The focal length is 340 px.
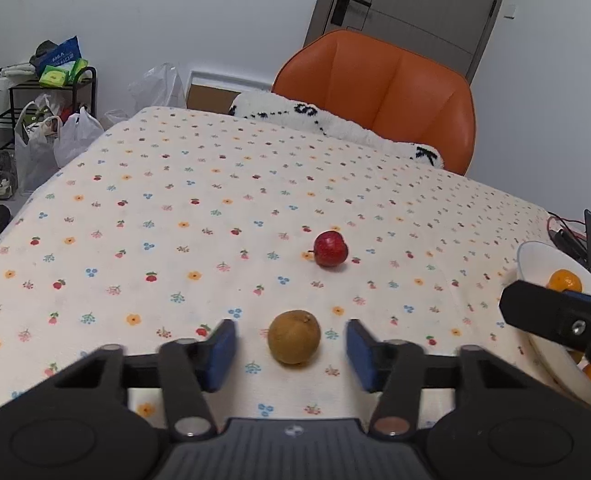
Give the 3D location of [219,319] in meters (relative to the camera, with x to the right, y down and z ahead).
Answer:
(-0.041, 0.042, 0.175)

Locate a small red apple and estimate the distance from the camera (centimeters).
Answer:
(331,249), 22.2 centimeters

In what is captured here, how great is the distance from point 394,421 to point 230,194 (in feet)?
0.772

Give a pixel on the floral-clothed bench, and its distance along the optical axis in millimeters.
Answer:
(159, 224), 221 millimeters

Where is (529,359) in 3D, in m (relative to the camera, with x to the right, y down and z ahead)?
(0.180, 0.091, 0.205)

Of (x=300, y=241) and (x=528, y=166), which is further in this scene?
(x=528, y=166)

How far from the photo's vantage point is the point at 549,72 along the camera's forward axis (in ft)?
3.128

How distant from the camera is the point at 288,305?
0.644 ft

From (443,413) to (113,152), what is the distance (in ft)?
1.090

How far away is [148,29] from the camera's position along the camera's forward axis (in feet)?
4.177

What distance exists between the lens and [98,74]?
4.480 feet

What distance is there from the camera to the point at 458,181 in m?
0.470

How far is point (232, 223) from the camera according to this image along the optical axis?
0.799ft

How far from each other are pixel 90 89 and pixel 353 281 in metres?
1.753

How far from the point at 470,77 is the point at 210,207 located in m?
1.779

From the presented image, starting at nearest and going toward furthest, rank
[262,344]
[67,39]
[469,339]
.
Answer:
[262,344]
[469,339]
[67,39]

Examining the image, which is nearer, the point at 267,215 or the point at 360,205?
the point at 267,215

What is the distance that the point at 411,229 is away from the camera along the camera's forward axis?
1.005 ft

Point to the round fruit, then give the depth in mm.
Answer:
[294,337], 154 mm

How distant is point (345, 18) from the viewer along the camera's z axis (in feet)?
4.314
